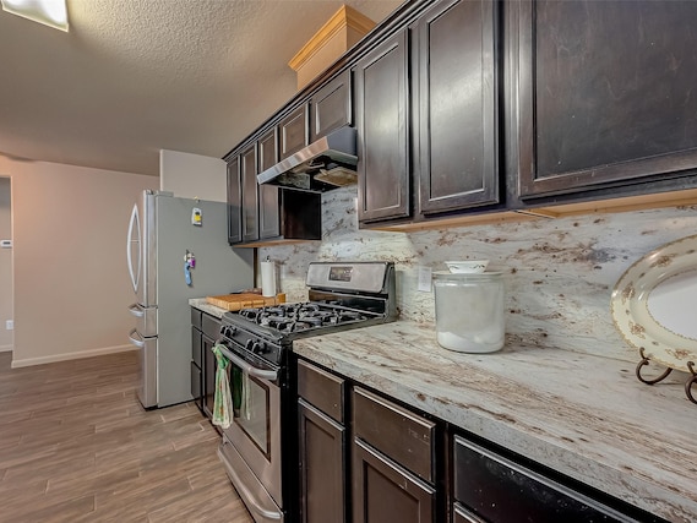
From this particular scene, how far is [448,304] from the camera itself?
3.70 ft

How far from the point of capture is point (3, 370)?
3808mm

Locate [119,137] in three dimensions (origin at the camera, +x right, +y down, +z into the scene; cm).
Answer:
(-237, -128, 332)

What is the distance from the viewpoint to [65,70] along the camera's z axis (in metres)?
2.14

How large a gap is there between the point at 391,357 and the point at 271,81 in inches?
84.3

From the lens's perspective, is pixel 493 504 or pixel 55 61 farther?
pixel 55 61

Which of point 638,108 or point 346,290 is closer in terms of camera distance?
point 638,108

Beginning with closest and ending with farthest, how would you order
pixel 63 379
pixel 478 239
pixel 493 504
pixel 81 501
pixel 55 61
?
1. pixel 493 504
2. pixel 478 239
3. pixel 81 501
4. pixel 55 61
5. pixel 63 379

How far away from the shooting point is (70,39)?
184 cm

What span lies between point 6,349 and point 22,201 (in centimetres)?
226

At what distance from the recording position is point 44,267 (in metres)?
4.20

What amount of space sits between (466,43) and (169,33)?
167cm

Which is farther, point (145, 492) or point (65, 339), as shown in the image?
point (65, 339)

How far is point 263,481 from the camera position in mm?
1479

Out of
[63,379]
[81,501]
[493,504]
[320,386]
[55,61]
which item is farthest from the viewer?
[63,379]

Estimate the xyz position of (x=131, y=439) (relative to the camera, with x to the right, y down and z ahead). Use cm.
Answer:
(-157, 129, 232)

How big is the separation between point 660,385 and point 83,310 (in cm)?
577

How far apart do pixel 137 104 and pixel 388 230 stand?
7.88ft

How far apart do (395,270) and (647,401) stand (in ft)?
3.81

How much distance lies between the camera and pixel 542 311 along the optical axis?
47.3 inches

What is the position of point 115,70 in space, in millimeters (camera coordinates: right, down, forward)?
(-1555, -1278, 2142)

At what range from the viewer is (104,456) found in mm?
2125

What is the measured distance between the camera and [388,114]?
54.3 inches
